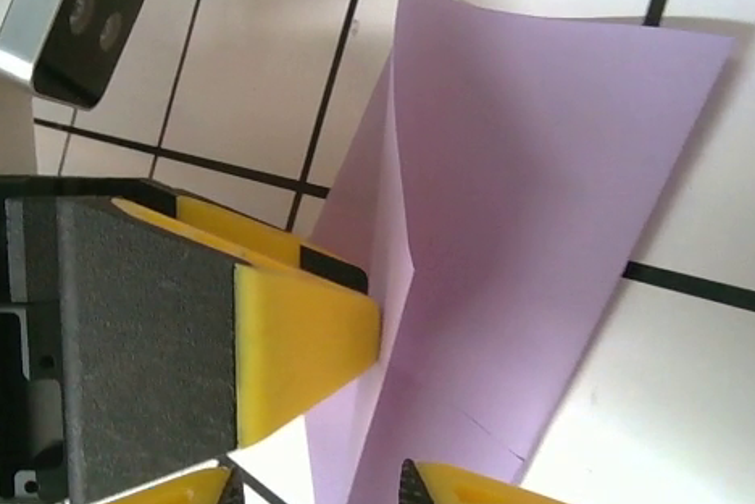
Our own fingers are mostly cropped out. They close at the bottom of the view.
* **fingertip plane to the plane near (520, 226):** 8.0 centimetres
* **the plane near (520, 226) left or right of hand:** Right
